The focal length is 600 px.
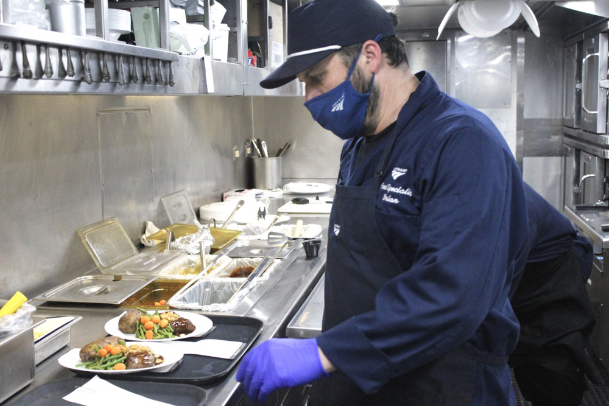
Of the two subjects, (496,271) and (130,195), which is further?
(130,195)

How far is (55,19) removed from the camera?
4.38 feet

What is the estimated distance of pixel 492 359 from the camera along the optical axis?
1249 mm

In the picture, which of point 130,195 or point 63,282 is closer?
point 63,282

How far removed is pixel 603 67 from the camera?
4457mm

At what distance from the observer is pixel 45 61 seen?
1245 mm

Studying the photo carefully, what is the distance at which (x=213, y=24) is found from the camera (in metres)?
2.36

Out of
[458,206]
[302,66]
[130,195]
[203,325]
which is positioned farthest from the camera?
[130,195]

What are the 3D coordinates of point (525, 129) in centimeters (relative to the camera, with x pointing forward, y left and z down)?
(565, -208, -69)

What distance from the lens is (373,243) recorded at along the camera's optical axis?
1249 millimetres

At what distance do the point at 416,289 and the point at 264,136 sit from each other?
384cm

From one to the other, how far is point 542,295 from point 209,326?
4.51 feet

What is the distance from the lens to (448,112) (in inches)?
47.3

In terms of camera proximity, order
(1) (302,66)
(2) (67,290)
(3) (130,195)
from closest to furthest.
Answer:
(1) (302,66) → (2) (67,290) → (3) (130,195)

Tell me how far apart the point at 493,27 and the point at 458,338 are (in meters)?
3.04

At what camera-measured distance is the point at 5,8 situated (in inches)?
45.7

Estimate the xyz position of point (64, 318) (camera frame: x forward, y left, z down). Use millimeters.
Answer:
(1728, 692, 332)

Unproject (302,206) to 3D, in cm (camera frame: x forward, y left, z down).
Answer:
(376, 1, 2)

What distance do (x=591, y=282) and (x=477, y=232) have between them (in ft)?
9.90

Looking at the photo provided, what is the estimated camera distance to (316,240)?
8.97 feet

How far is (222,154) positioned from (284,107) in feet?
3.39

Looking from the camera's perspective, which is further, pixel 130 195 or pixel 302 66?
pixel 130 195

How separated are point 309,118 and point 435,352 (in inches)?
149
